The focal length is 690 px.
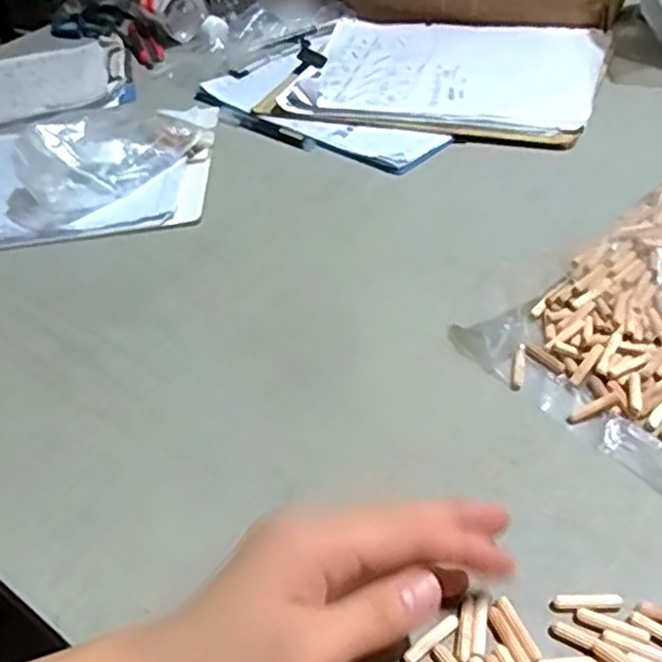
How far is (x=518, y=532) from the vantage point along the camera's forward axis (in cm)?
34.4

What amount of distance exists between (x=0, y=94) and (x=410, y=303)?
0.665 m

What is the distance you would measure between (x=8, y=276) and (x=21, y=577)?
294mm

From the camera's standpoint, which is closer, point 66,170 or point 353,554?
point 353,554

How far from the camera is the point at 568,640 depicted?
11.79 inches

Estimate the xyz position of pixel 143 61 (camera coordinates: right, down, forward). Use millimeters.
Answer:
(-244, -350, 902)

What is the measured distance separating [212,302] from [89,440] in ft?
0.426

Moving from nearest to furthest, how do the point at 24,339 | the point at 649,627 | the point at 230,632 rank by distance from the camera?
the point at 230,632, the point at 649,627, the point at 24,339

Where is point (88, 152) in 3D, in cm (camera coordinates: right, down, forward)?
(-21.8, -16.0, 62.3)

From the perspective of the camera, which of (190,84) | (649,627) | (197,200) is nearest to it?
(649,627)

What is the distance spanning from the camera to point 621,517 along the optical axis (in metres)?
0.345

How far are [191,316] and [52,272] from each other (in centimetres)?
14.9

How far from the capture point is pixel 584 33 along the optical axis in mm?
772

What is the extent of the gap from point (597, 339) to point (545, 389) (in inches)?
1.81

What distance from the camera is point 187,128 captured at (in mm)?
670

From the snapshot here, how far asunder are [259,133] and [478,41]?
0.933ft

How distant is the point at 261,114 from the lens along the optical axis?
727 mm

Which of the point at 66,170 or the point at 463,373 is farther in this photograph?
the point at 66,170

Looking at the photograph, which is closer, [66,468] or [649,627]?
[649,627]

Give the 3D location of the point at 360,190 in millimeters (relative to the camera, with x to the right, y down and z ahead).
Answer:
(26, -123, 607)

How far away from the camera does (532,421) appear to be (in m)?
0.396

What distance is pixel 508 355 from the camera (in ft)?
1.399

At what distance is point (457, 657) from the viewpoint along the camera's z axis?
299 mm
